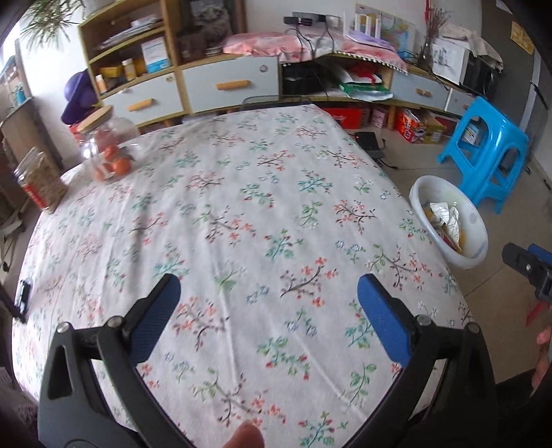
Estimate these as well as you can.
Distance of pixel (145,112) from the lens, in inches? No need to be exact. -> 28
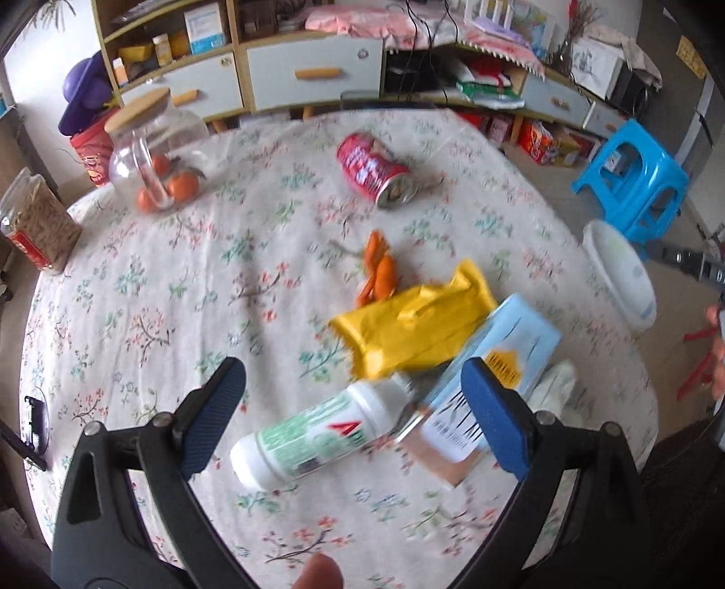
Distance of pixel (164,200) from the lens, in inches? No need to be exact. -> 8
